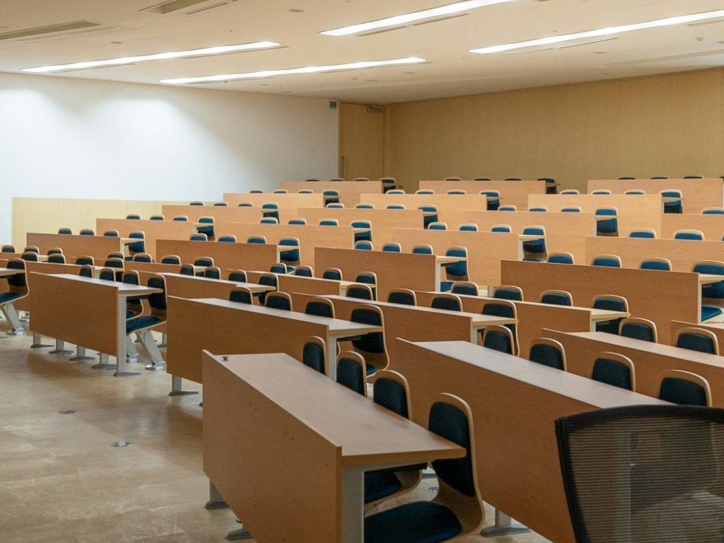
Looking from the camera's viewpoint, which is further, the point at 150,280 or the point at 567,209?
the point at 567,209

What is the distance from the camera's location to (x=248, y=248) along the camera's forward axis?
12.8m

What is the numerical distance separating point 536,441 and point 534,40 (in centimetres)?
1019

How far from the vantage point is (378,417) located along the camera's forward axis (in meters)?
3.83

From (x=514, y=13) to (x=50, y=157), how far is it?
1065 cm

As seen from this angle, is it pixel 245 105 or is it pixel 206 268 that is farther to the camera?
pixel 245 105

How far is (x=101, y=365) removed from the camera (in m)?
9.63

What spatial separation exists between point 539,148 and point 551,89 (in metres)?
1.18

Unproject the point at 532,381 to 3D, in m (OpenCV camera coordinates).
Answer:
(0.71, 0.46, 4.30)

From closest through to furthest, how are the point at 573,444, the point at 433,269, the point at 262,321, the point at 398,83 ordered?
the point at 573,444, the point at 262,321, the point at 433,269, the point at 398,83

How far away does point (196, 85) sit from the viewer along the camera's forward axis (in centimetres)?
2025

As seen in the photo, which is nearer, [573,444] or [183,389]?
[573,444]

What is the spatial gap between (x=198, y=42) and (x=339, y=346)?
7731 mm

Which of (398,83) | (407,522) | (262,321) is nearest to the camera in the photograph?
(407,522)

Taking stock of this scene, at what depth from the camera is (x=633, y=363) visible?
194 inches

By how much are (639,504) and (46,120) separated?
17.9 meters

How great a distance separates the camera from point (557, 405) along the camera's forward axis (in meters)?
3.99

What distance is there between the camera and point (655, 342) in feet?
19.7

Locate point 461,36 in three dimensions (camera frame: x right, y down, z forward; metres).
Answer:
(1.28, -3.01, 13.20)

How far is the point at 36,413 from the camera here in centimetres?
762

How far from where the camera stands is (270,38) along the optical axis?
1368 centimetres

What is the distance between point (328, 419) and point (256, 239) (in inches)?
419

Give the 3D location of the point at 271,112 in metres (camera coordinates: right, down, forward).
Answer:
(-1.86, -3.32, 21.83)
